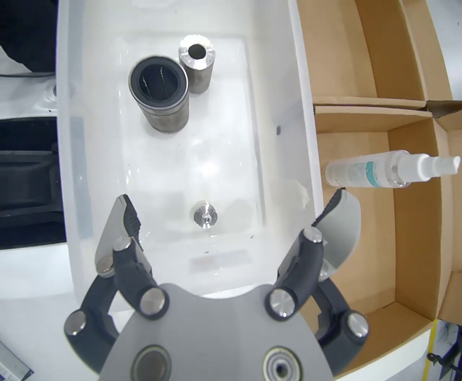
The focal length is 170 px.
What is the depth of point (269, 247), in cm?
24.2
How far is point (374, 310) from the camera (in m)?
0.27
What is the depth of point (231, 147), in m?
0.23
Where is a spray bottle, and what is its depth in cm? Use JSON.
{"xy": [364, 172], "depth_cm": 19.0}
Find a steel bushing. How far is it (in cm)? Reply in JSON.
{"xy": [197, 65], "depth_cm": 17.4}
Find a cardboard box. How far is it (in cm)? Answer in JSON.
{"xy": [407, 253], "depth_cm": 26.5}
